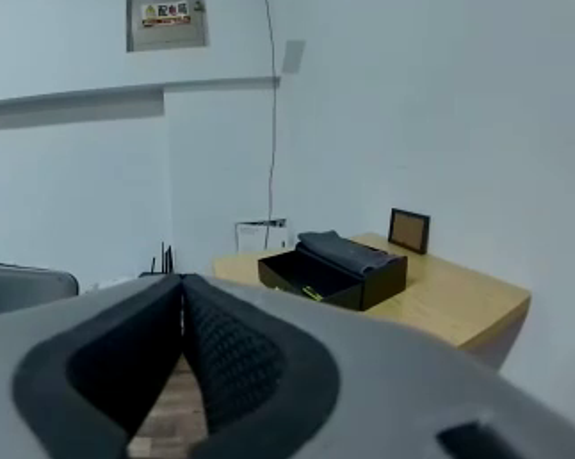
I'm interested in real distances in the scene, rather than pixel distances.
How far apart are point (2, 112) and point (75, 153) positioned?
58.9 centimetres

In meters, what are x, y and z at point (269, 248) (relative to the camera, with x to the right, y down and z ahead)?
(-0.090, 0.098, 1.476)

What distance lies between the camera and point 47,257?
119.9cm

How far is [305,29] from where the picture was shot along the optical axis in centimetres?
114.4

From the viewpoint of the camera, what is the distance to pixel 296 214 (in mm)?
1579

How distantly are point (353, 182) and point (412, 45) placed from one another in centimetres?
55.4

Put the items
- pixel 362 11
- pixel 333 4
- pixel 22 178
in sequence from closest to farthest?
1. pixel 362 11
2. pixel 333 4
3. pixel 22 178

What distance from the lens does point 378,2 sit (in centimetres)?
72.4

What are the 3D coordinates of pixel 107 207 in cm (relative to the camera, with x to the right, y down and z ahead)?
(-97.1, -7.5, 126.8)

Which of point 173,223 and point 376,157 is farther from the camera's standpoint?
point 173,223

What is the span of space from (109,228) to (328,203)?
1.170 metres

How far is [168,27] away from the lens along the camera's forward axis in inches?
41.80

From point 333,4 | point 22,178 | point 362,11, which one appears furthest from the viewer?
point 22,178

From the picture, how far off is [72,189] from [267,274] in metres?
1.263

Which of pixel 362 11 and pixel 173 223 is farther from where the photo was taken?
pixel 173 223

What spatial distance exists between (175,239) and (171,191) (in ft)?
0.874

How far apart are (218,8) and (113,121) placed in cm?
89.7

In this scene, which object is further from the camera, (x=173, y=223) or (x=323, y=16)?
(x=173, y=223)

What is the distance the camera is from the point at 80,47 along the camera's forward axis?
88.2 cm

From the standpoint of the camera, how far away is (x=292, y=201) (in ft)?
5.134

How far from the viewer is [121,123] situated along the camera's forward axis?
3.888 feet

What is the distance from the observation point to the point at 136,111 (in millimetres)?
1197

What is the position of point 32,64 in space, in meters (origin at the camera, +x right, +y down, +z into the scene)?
(-1.312, -0.822, 0.794)
